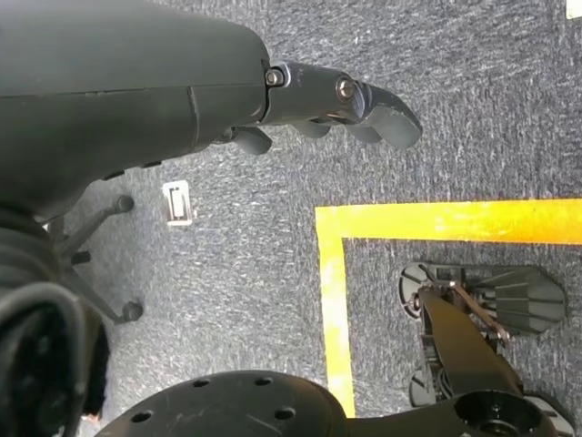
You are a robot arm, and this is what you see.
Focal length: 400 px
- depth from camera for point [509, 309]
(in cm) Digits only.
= 49.2
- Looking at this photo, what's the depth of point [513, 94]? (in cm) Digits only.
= 48.2
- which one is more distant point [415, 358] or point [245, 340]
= point [245, 340]
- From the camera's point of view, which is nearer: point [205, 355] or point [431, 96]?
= point [431, 96]
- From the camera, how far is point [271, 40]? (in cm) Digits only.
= 70.7
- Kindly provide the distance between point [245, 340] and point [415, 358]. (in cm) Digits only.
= 36.8
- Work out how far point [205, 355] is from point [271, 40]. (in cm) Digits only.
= 68.6
